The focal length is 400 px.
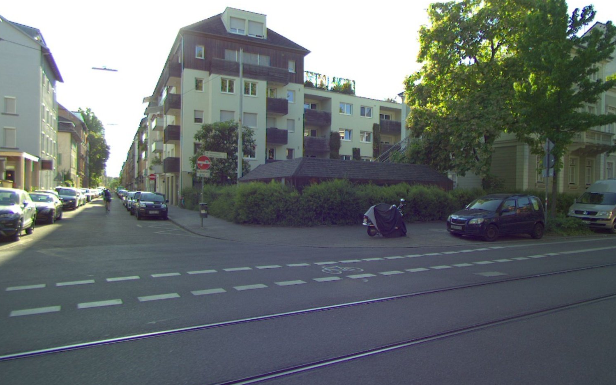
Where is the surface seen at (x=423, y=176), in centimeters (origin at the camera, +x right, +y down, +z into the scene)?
(615, -82, 2180)

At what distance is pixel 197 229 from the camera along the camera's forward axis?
50.4 feet

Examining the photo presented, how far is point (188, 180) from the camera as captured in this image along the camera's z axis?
36.0 m

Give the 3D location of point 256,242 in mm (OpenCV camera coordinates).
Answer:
(-1507, 1393, 11729)

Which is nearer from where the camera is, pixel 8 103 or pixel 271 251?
pixel 271 251

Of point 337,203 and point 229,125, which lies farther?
point 229,125

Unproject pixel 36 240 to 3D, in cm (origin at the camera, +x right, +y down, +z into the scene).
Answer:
(-741, 126, 1088)

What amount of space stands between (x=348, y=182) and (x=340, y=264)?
9475 millimetres

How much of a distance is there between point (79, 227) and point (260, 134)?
24.5m

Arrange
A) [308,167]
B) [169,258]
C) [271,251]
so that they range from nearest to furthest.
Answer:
[169,258], [271,251], [308,167]

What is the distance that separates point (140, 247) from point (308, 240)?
16.1 feet

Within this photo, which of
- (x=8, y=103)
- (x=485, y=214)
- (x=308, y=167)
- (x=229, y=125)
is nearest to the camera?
(x=485, y=214)

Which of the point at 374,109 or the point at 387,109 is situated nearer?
the point at 374,109

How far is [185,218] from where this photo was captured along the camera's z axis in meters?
19.5

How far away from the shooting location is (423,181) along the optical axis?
20.6 metres

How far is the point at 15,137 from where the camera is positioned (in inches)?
1410

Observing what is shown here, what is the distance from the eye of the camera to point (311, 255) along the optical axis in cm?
942

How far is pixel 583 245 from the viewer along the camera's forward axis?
12.0 m

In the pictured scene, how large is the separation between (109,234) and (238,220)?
6.59 metres

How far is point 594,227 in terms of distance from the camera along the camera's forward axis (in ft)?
63.3

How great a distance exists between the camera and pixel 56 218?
19166mm

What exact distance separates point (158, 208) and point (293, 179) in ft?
30.2

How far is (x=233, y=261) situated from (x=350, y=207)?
9.44 metres
